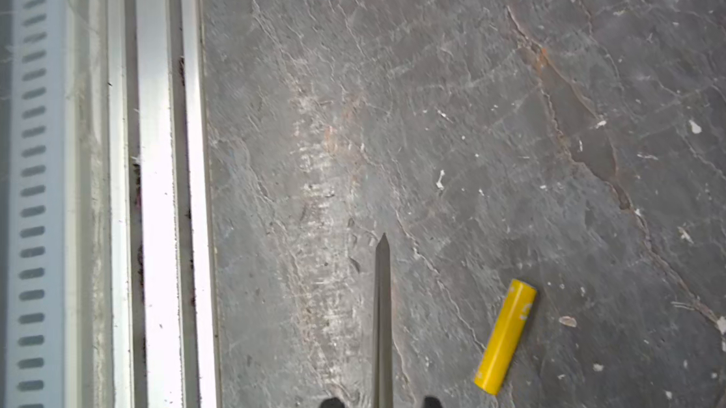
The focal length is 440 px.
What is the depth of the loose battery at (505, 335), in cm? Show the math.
Physical span ≈ 4.5 cm
Edge pixels: (484, 391), (526, 283)
Span in pixels = √((526 − 484)² + (391 − 283)²) = 116 px
Depth = focal length × physical span ÷ span in pixels = 440 × 4.5 ÷ 116 = 17.1 cm
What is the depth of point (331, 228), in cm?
20.6
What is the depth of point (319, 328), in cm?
20.1
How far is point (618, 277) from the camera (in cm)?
17.6
